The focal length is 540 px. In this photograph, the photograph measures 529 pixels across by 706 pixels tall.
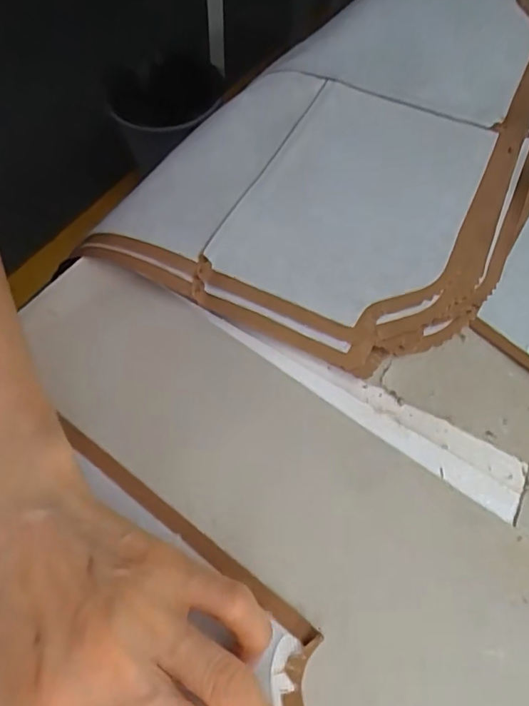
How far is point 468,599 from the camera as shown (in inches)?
9.19

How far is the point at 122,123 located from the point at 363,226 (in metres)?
1.077

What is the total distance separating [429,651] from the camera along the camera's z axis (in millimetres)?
223

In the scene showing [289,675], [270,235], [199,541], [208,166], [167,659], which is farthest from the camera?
[208,166]

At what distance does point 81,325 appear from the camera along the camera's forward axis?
0.301 meters

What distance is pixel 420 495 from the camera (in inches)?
10.05

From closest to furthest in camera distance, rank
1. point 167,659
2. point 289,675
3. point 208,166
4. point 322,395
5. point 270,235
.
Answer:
point 167,659 → point 289,675 → point 322,395 → point 270,235 → point 208,166

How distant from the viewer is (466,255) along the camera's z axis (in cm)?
32.1

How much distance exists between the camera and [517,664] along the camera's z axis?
22.2 cm

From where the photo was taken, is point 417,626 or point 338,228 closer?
point 417,626

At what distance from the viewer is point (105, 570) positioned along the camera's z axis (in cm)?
20.0

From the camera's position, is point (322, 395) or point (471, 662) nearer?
point (471, 662)

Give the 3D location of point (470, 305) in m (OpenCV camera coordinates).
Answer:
(0.121, -0.028, 0.311)

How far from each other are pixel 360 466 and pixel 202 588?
0.323 feet

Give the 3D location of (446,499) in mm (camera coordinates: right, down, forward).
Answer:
(88, 70, 256)

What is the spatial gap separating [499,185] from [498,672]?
0.284m

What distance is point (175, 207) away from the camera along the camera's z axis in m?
0.339

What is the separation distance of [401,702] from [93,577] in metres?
0.132

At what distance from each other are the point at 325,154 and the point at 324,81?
0.086 m

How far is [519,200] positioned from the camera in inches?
14.07

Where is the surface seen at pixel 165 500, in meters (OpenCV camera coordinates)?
(-0.046, 0.068, 0.250)

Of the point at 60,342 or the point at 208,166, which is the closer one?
the point at 60,342

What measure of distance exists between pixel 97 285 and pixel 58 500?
0.136 m
